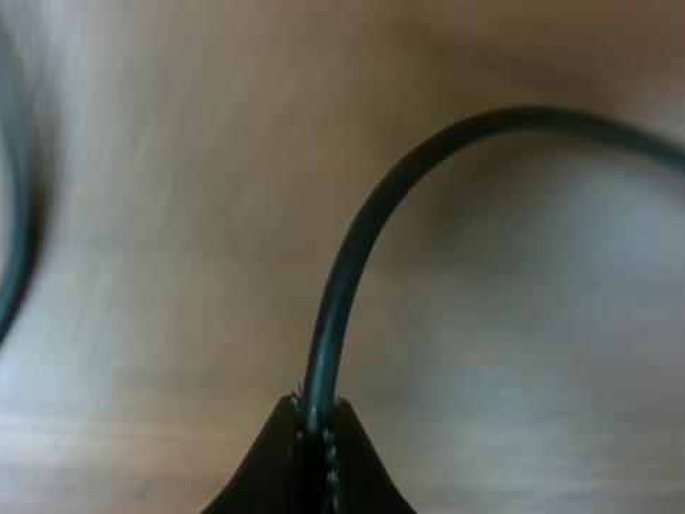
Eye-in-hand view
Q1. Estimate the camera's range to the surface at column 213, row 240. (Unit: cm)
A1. 12.9

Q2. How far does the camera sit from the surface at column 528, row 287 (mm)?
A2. 150

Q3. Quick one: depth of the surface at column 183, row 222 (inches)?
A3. 5.0

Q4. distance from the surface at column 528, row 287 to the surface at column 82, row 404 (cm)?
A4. 14.4

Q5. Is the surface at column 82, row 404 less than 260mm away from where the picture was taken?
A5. yep

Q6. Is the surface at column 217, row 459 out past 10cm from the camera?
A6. yep

